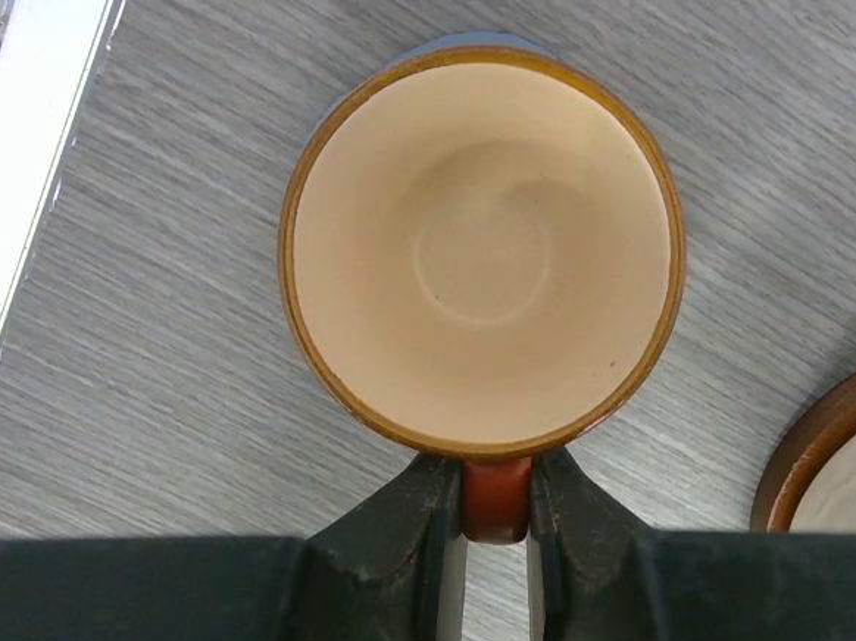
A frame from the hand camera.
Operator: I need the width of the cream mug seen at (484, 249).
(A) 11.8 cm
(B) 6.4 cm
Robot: B
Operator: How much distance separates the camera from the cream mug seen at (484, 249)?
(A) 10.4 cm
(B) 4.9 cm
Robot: A
